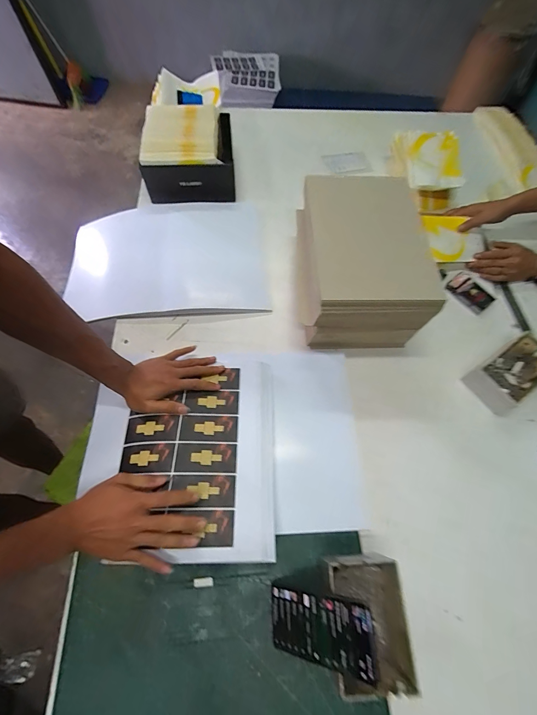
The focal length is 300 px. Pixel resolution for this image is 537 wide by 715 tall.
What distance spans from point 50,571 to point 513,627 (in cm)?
126.3

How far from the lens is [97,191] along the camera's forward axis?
200.8 cm

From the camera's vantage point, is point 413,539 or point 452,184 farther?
point 452,184

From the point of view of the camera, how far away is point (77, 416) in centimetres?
126.5

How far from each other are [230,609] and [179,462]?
0.752 ft

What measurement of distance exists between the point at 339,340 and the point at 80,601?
0.608 metres

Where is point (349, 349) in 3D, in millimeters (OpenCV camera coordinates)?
(177, -18, 663)

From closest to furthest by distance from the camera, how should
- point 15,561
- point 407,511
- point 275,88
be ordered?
point 15,561 → point 407,511 → point 275,88

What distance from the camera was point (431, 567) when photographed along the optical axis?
0.495 metres

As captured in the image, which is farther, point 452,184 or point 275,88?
point 275,88

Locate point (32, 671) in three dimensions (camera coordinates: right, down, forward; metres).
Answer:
(-0.731, 0.972, 0.943)

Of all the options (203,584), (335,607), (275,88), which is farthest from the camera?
(275,88)

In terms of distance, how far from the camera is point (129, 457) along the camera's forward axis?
0.487 meters

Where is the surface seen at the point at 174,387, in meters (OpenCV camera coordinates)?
(-0.162, 0.051, 0.526)

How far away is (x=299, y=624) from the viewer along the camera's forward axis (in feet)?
1.367

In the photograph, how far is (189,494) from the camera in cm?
42.0

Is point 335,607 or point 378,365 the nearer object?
point 335,607

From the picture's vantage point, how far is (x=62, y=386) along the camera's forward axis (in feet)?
4.196

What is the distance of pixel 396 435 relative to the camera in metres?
0.582

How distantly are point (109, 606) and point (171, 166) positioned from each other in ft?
2.922

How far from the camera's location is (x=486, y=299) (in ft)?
2.288

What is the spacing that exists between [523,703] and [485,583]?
0.144 m

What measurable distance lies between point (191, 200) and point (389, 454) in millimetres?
768
